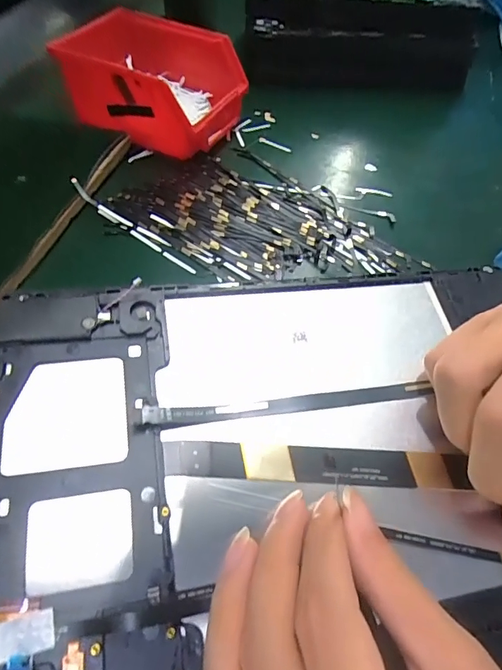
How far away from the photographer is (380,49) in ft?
1.53

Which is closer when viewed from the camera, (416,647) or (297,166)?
(416,647)

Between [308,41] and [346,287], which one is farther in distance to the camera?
[308,41]

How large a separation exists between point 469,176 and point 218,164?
23.6 centimetres

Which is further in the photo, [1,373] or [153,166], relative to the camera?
[153,166]

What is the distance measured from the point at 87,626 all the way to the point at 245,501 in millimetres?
60

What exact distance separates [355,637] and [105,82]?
415mm

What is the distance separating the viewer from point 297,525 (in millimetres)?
140

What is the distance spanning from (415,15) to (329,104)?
4.44 inches

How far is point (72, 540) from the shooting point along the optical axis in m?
0.14

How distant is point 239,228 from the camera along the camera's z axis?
1.171 feet

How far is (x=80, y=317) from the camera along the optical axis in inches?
7.17

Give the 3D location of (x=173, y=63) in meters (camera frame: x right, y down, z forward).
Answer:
(-0.073, -0.257, 0.430)

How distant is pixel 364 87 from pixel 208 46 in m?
0.18

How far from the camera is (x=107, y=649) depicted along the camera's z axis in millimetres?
128

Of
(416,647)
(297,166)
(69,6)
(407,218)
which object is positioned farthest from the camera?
(69,6)

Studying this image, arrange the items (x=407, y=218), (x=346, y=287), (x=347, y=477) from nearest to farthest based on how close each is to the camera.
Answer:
(x=347, y=477) < (x=346, y=287) < (x=407, y=218)

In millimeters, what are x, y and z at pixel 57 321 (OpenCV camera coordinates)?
(-78, -5, 180)

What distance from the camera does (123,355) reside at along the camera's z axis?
0.590ft

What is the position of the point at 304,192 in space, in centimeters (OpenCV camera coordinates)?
(4.6, -12.4, 39.3)

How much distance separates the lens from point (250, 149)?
0.43 meters

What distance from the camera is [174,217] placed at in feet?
1.17

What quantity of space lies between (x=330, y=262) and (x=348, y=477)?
0.669ft
